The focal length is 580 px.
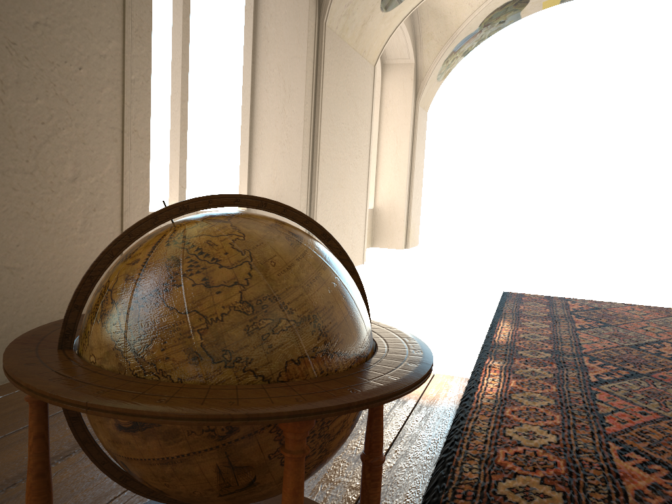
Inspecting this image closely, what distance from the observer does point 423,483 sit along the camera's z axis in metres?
3.01

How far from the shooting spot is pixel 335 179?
34.5 feet

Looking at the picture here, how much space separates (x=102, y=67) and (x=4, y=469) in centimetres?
324

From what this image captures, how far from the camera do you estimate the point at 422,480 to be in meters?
3.04

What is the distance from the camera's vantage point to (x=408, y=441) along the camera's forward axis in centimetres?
352

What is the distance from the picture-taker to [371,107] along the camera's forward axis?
40.3 feet

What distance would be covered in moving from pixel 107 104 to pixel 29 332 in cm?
356

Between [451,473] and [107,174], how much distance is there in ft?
12.0

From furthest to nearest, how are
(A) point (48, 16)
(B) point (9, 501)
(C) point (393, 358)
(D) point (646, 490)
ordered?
(A) point (48, 16) > (D) point (646, 490) > (B) point (9, 501) > (C) point (393, 358)

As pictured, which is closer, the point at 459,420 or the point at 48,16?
the point at 459,420

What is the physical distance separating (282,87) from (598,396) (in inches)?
263

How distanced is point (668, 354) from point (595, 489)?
360 centimetres

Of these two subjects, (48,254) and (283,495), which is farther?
(48,254)

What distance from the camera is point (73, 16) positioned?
4.45 m

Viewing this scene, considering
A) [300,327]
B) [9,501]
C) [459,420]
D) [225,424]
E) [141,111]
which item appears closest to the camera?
[225,424]

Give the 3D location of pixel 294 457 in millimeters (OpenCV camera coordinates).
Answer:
(-96, 451, 1358)

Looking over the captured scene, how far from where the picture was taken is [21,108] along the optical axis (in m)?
4.08

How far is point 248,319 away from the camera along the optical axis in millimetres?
1458

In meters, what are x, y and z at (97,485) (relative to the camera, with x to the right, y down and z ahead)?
(-1.15, 1.07, 2.81)

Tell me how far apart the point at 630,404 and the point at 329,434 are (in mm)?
3562

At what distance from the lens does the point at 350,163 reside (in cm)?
1126

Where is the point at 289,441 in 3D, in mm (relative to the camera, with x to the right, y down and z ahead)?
(-109, 417, 1366)

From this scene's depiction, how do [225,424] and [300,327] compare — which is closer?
[225,424]
